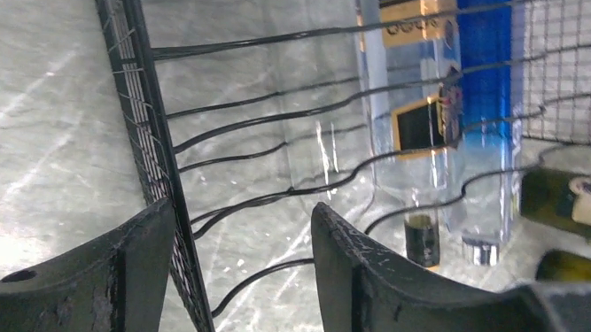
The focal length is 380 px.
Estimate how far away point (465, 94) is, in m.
0.345
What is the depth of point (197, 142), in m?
0.293
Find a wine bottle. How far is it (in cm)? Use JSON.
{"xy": [580, 203], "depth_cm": 43.5}
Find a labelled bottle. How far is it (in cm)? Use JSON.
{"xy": [408, 54], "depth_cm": 28.9}
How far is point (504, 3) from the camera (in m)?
0.313
